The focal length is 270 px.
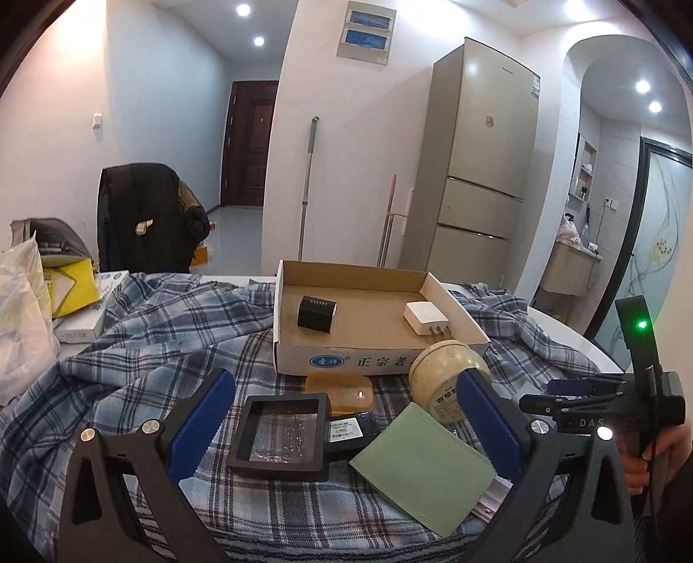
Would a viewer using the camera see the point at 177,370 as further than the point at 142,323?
No

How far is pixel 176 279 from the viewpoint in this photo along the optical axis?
34.7 cm

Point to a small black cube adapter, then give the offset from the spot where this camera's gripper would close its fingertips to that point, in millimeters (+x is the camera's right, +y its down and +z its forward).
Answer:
(317,313), offset (-32, -11, 169)

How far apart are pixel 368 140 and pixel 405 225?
0.60 meters

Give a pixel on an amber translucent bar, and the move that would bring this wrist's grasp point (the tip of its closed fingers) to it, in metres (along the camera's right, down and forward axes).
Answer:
[339,386], offset (-0.006, 0.049, 0.095)

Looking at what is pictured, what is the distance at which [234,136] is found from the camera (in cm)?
337.0

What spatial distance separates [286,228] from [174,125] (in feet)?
6.30

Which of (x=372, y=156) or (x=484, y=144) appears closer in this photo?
(x=484, y=144)

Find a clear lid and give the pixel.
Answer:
(280, 431)

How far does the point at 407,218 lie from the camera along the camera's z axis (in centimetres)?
167.4

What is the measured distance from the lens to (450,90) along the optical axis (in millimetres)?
1008

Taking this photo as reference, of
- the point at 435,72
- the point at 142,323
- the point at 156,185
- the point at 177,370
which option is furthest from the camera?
the point at 435,72

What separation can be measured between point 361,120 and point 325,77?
1.206 ft

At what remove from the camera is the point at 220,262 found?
2.10 metres

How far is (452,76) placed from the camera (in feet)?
3.14

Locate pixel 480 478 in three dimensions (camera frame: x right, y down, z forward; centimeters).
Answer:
(9.8, 13.5, 14.0)

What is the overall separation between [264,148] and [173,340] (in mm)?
4124

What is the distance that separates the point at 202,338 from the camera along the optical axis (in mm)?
256

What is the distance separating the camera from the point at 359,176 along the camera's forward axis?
5.038 ft

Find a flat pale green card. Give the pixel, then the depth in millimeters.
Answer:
[422, 459], 159 millimeters

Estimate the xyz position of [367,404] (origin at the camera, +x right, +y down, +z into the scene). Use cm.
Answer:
(1.7, 9.4, 21.0)
